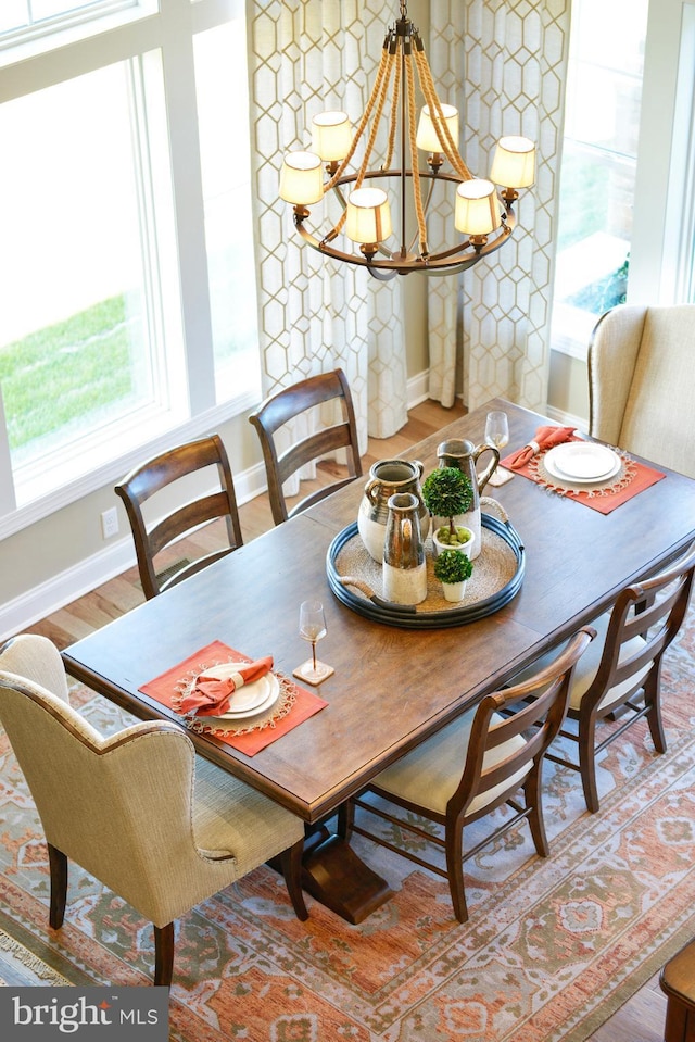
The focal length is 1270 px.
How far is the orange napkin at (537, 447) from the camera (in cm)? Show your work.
Opposite edges: (502, 466), (573, 427)
Actual size ≈ 27.0 cm
Size in pixels = √((573 − 502)² + (466 − 427)²) = 81 px
Depth = focal length × actual size ÷ size in pixels = 1270 × 27.0 ÷ 81 = 423.3 cm
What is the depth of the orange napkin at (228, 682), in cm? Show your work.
Opposite edges: (178, 710), (272, 658)
Actual size ≈ 26.9 cm
Size in pixels = √((272 − 178)² + (710 − 658)²) = 107 px
Depth = focal length × actual size ÷ size in pixels = 1270 × 26.9 ÷ 107 = 319.3 cm
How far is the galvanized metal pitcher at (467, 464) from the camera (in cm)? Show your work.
Opposite edges: (495, 447), (472, 559)
Actual size ≈ 32.5 cm
Size in pixels = √((495 − 472)² + (559 − 447)²) = 114 px
Depth = focal length × actual size ÷ size in pixels = 1270 × 32.5 ÷ 114 = 362.1 cm
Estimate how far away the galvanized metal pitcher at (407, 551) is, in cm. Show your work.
Opposite edges: (404, 493), (404, 607)
Actual size ≈ 30.6 cm
Size in pixels = 607 − 493 = 114 px
Depth = focal length × actual size ÷ size in pixels = 1270 × 30.6 ÷ 114 = 340.9 cm
